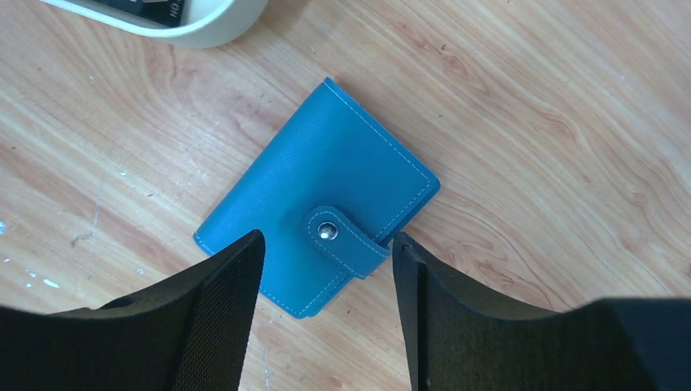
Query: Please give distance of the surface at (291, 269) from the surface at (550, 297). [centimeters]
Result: approx. 14.7 cm
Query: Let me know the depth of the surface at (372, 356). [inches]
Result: approx. 8.2 in
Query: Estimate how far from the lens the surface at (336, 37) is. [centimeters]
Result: approx. 16.7 cm
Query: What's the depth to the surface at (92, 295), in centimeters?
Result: approx. 20.3 cm
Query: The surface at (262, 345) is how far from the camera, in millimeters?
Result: approx. 209 mm
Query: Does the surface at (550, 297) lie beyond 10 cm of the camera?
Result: yep
